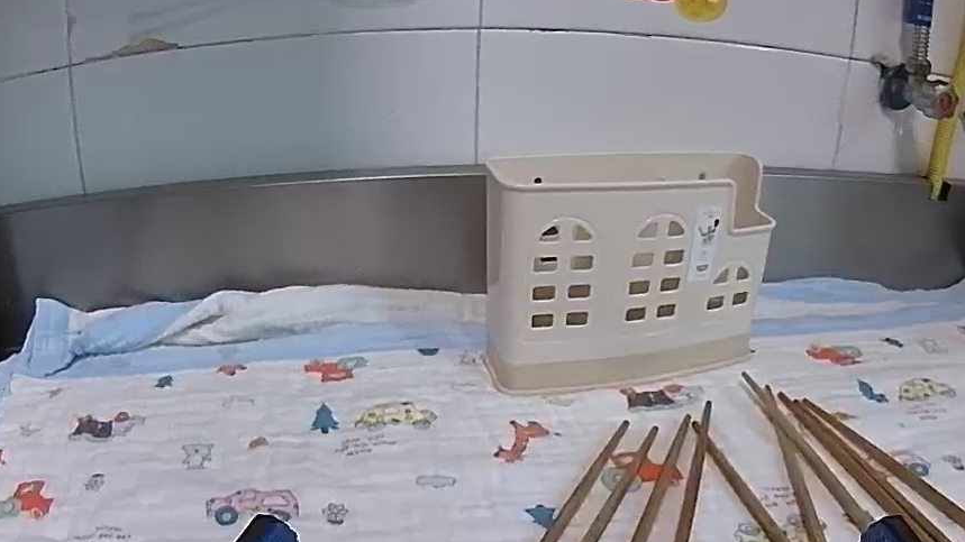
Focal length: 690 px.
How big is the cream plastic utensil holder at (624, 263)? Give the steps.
True size ≈ 15.9 cm
Edges: (630, 154), (630, 386)
Size in the image = 386 − 154 = 232 px
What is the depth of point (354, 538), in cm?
32.4
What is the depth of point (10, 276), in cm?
43.3
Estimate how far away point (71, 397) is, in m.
0.39
